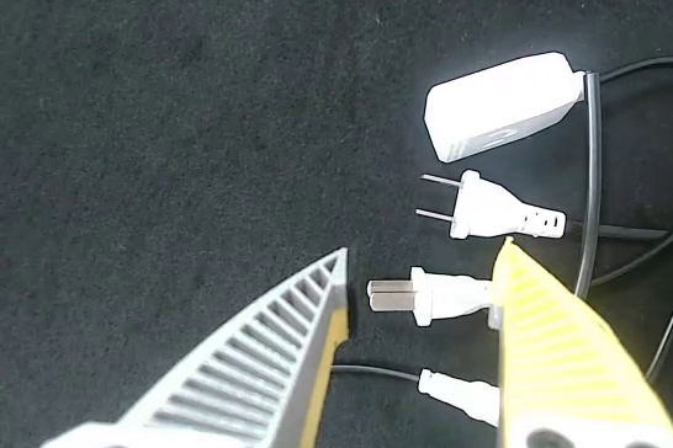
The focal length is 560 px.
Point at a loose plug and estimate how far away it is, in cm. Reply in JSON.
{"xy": [493, 211], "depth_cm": 19.3}
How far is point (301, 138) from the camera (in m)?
0.211
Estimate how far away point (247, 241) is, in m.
0.203
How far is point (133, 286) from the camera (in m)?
0.200
